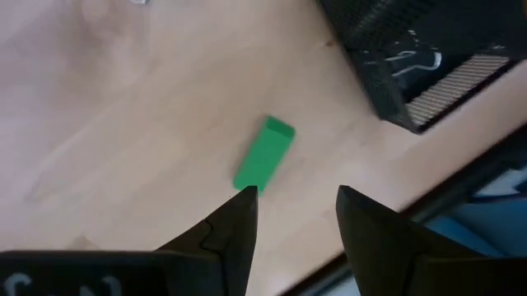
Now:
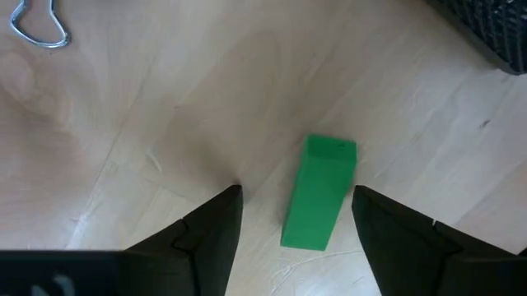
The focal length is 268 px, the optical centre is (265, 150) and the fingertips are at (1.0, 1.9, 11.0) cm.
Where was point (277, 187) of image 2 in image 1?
[236, 148]
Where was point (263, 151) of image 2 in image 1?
[234, 122]
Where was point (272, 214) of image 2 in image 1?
[227, 166]
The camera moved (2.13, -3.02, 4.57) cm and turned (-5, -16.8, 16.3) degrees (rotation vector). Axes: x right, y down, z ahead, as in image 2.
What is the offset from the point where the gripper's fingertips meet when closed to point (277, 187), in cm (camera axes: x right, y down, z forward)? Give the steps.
In image 1: (236, 148)
Lens distortion: small
Without the rotation = (236, 148) rotated by (5, 16.8, -16.3) degrees = (312, 122)
Parallax in y = 122 - 187 = -65 px
Pixels from centre = 122 - 150 = -28 px
Depth = (focal length * move down - pixels from centre * move ahead) / parallax = (268 * (-3.02) - (-28) * 4.57) / (-65) = (-809.36 - (-127.96)) / (-65) = -681.4 / (-65) = 10.5 cm
Right of the camera = (x - centre x) * depth / focal length = (277 - 265) * 10.5 / 268 = 0.5 cm
Down from the camera = (y - centre y) * depth / focal length = (187 - 150) * 10.5 / 268 = 1.4 cm
From the fingertips = (right, down, depth) - fingertips = (0.5, 1.4, 10.5) - (1.0, 1.9, 11.0) = (-0.5, -0.5, -0.5) cm
Would closing now pinch that exact spot? yes
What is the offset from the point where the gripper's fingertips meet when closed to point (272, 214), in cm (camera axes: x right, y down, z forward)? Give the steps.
In image 1: (227, 166)
Lens distortion: small
Without the rotation = (227, 166) rotated by (5, 16.8, -16.3) degrees = (308, 142)
Parallax in y = 142 - 214 = -72 px
Pixels from centre = 142 - 150 = -8 px
Depth = (focal length * move down - pixels from centre * move ahead) / parallax = (268 * (-3.02) - (-8) * 4.57) / (-72) = (-809.36 - (-36.56)) / (-72) = -772.8 / (-72) = 10.7 cm
Right of the camera = (x - centre x) * depth / focal length = (272 - 265) * 10.7 / 268 = 0.3 cm
Down from the camera = (y - centre y) * depth / focal length = (214 - 150) * 10.7 / 268 = 2.6 cm
From the fingertips = (right, down, depth) - fingertips = (0.3, 2.6, 10.7) - (1.0, 1.9, 11.0) = (-0.7, 0.7, -0.3) cm
Would closing now pinch that exact spot? yes
